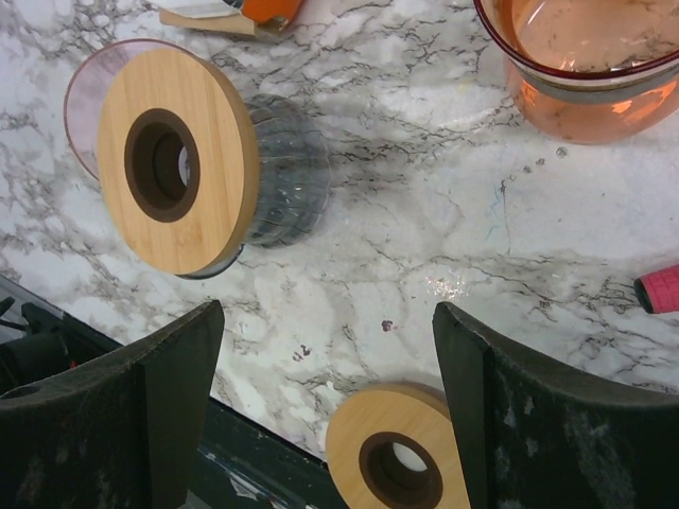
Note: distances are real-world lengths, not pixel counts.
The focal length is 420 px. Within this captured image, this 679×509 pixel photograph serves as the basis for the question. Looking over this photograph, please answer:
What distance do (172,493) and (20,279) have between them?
0.621m

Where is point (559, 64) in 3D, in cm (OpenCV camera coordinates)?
(11.4, -10.1, 21.5)

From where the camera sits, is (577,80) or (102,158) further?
(102,158)

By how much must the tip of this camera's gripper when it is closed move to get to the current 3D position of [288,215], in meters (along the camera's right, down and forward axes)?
(-0.030, -0.047, 0.122)

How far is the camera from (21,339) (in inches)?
19.47

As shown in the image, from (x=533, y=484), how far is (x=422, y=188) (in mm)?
211

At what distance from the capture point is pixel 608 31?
0.668 ft

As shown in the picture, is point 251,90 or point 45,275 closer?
point 251,90

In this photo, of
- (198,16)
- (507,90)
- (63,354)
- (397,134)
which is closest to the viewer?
(507,90)

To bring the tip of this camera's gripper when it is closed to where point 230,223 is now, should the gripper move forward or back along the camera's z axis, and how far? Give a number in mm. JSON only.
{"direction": "forward", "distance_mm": 59}

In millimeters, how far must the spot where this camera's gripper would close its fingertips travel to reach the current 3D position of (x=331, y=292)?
167

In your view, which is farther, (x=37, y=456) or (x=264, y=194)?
(x=264, y=194)

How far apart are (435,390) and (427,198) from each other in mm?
128

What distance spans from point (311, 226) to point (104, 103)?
0.145m

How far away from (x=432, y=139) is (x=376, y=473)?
23.6 cm

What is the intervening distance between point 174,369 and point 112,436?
2.9 cm

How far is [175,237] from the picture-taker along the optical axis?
23.0cm

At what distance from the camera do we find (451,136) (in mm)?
251

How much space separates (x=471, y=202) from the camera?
9.92 inches

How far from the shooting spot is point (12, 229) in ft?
1.836

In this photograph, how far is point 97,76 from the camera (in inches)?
10.49

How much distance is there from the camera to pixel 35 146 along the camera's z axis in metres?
0.491

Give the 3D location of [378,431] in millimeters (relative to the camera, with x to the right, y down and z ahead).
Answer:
(24, 120, 286)

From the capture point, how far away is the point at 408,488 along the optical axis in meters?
0.297

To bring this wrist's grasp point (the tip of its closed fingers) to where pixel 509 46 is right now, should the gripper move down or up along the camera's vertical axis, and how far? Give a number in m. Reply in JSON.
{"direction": "up", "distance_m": 0.079}

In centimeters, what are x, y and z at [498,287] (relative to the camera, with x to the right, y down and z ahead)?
(9.5, 1.9, 25.3)

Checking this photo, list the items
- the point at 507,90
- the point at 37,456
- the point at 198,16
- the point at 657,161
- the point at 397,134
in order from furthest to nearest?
1. the point at 198,16
2. the point at 397,134
3. the point at 507,90
4. the point at 657,161
5. the point at 37,456
